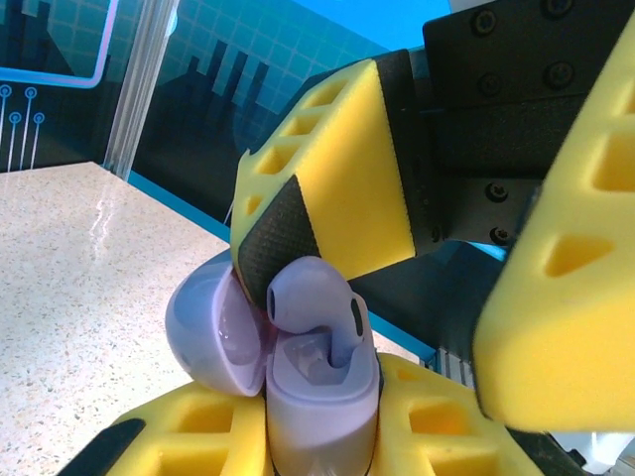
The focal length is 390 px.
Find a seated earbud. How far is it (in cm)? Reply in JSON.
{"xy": [310, 297], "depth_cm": 7.2}
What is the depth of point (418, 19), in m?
0.582
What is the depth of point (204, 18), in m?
0.667
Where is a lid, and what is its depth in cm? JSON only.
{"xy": [221, 336], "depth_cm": 6.2}
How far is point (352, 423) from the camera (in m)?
0.061
